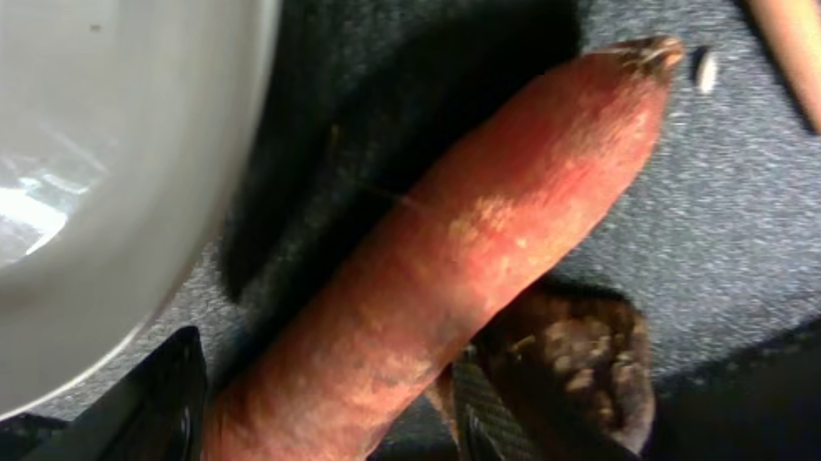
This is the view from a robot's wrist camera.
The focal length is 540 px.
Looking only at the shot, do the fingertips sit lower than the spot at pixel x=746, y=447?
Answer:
No.
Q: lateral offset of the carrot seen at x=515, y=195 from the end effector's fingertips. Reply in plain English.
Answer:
The off-center distance of the carrot seen at x=515, y=195 from the gripper centerline is 2.5cm to the right.
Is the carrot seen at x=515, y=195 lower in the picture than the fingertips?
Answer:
No.
